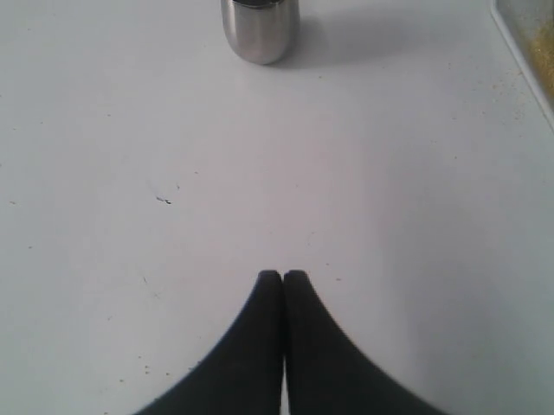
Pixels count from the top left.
depth gap the point at column 211, row 36 vs the point at column 298, row 185: 8.5 centimetres
extra camera distance the point at column 339, row 38 compared to the point at column 152, row 360: 14.3 centimetres
the point at column 112, row 102 z distance from camera: 41.6 centimetres
the point at column 130, row 74 distance to camera: 43.2 centimetres
camera depth of the point at column 439, row 88: 41.5 centimetres
